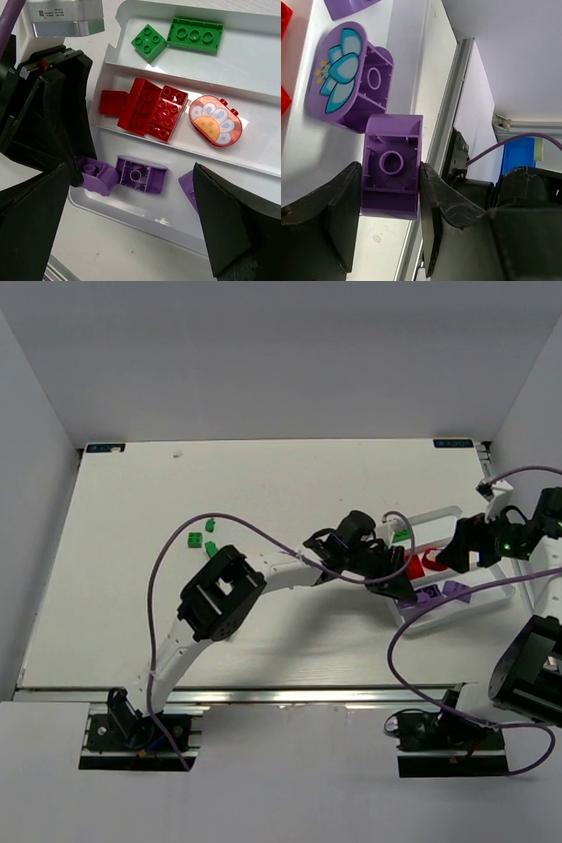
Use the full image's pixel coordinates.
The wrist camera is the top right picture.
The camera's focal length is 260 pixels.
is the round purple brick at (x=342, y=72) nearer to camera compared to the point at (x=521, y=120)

yep

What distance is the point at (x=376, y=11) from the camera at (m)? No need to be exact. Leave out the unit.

0.21

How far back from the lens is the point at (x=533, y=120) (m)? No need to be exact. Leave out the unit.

0.67

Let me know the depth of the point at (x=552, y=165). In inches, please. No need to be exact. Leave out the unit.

36

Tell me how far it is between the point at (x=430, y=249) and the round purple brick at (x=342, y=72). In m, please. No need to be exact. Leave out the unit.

0.10

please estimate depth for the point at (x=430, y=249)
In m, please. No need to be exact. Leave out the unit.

0.09

